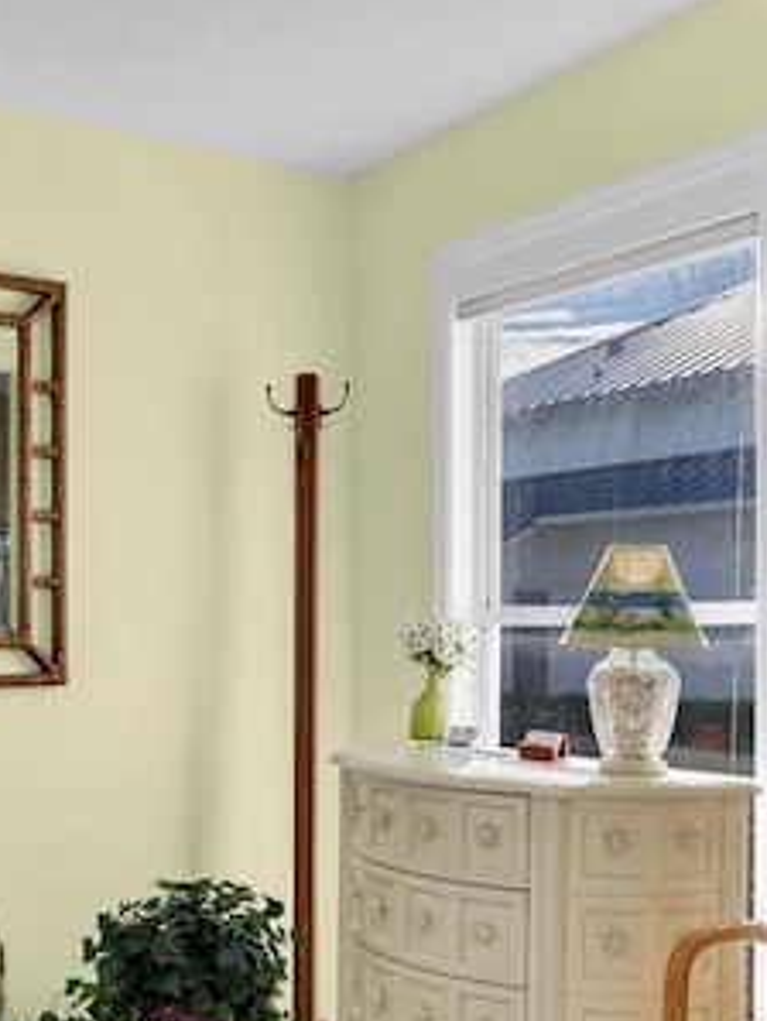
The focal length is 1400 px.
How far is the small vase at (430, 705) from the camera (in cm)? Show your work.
Edge pixels: (428, 668), (428, 744)
True size ~ 18.3 cm
Size in the image = 744 - 668 = 76 px
Depth = focal length * true size / size in the image = 1400 * 18.3 / 76 = 337.1 cm
